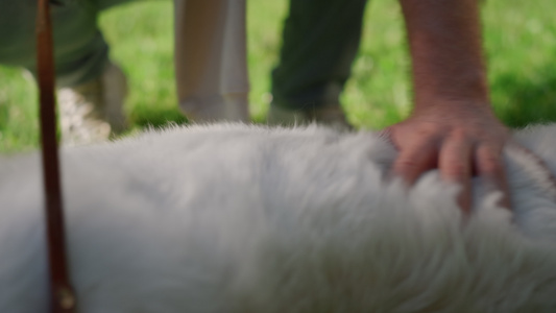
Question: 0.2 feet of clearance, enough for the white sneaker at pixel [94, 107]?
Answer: no

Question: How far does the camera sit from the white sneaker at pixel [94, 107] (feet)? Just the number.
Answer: 5

